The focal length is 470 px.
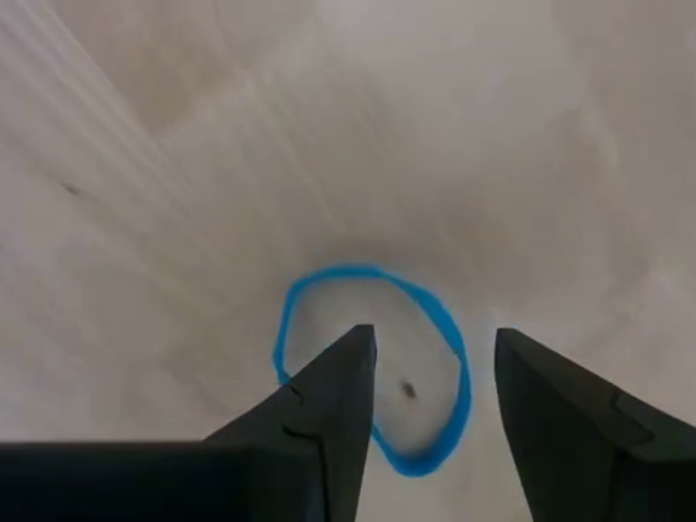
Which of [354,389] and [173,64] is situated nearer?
[354,389]

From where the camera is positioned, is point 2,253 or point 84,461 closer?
point 84,461

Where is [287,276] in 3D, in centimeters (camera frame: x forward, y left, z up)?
(12.2, 1.5, -0.4)

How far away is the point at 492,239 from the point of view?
0.120 meters

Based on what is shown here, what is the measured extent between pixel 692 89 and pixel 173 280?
0.459ft

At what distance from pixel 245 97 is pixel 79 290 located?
0.206ft

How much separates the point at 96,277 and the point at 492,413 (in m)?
0.112

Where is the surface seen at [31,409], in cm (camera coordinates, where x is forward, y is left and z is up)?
(13.0, 8.2, -3.9)

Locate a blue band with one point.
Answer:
[461, 395]

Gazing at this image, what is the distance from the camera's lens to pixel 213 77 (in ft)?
0.359

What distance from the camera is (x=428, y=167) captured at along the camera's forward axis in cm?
11.5

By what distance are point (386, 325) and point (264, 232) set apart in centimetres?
4.0

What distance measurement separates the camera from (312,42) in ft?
0.354

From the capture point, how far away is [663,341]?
0.129 metres

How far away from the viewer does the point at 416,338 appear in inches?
5.01

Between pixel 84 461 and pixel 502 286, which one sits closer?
pixel 84 461

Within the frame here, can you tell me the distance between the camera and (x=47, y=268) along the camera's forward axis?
0.394ft

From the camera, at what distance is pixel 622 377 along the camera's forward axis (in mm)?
132
